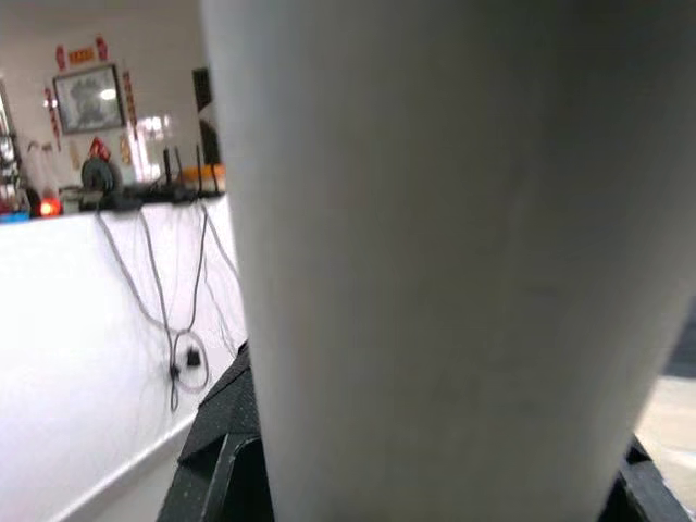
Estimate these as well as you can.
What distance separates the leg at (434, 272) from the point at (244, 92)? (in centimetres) Estimated: 2.8 centimetres.
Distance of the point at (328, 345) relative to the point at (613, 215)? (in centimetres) Roughly 3.3 centimetres.
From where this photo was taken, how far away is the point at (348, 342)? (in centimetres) About 5.0 centimetres.
